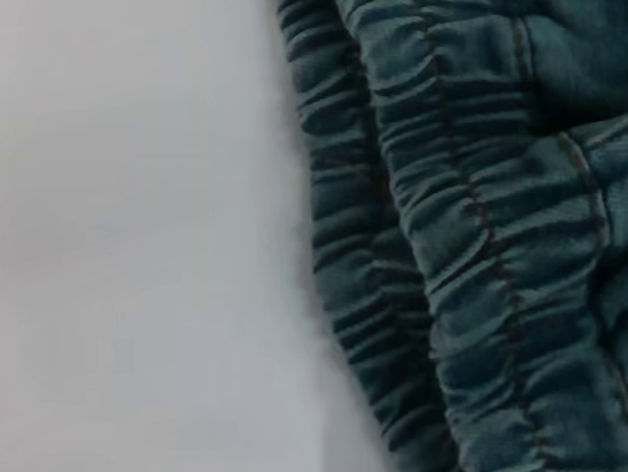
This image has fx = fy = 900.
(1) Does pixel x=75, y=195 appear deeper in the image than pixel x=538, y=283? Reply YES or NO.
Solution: YES
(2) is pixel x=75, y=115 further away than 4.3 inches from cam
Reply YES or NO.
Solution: YES
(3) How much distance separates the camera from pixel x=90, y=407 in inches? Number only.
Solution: 9.3
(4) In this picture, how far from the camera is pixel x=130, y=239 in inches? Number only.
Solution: 9.5
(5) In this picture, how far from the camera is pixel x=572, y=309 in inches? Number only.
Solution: 8.4
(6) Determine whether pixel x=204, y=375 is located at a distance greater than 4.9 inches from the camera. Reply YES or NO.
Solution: YES
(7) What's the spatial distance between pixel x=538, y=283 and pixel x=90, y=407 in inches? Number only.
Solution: 4.6
